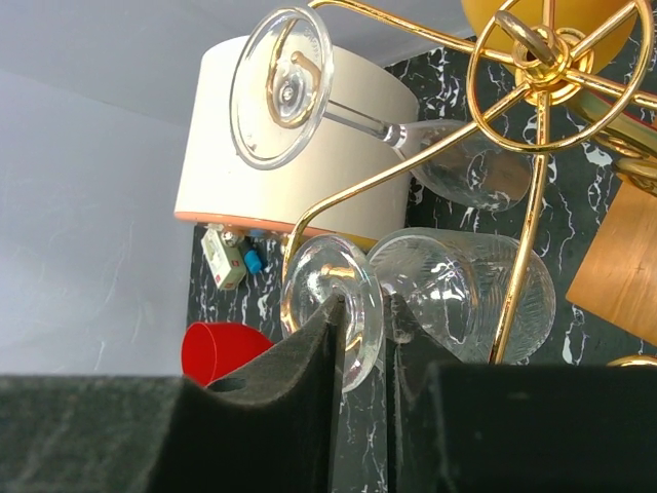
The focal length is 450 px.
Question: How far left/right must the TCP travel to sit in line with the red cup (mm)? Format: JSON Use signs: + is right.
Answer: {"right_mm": -188}

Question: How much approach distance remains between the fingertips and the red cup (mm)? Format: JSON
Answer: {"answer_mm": 177}

